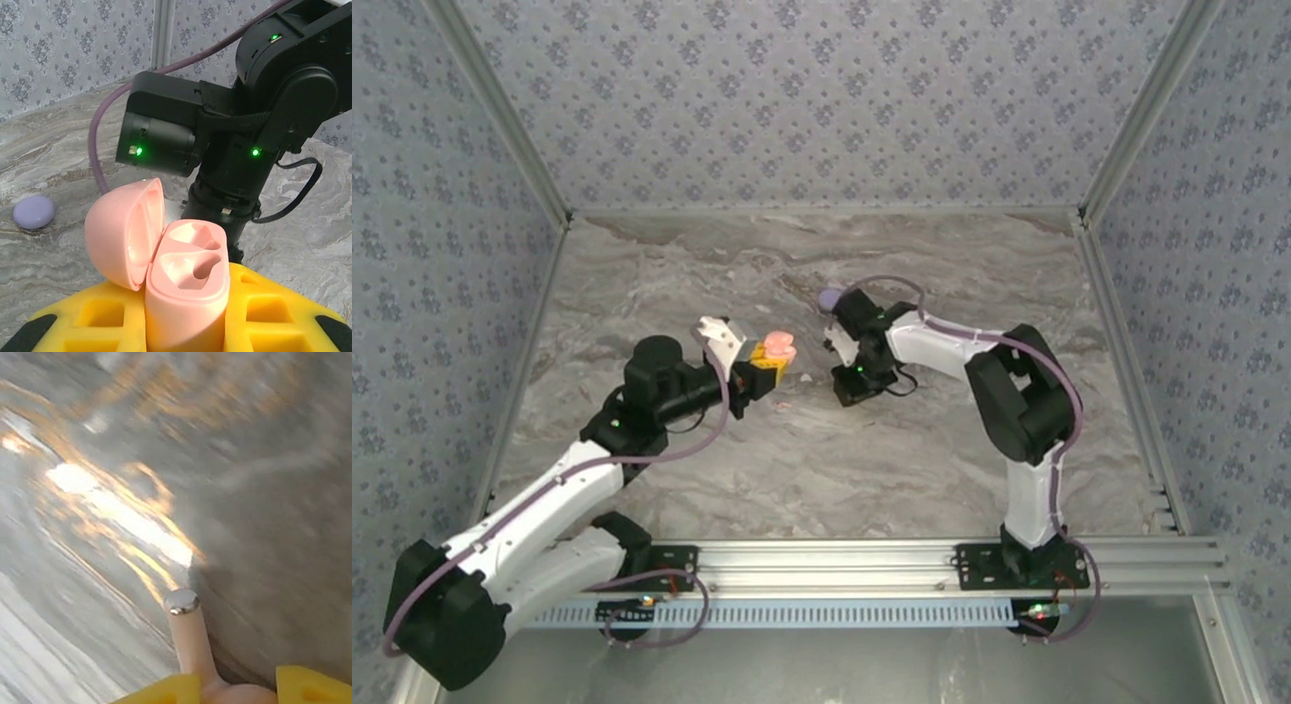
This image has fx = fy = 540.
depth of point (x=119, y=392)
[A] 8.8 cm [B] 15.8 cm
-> [A] 8.8 cm
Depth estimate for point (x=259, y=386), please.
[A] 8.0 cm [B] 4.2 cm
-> [A] 8.0 cm
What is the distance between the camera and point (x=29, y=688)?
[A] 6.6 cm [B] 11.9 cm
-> [B] 11.9 cm
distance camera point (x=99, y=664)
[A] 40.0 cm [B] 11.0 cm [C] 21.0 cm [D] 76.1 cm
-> [B] 11.0 cm
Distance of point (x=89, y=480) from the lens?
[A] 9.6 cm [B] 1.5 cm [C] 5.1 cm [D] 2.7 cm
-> [A] 9.6 cm
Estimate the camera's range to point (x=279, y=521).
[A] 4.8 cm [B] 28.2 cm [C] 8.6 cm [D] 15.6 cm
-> [C] 8.6 cm
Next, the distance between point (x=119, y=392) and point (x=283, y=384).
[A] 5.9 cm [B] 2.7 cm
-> [B] 2.7 cm
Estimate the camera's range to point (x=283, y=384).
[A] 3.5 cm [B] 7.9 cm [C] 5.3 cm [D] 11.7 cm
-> [B] 7.9 cm
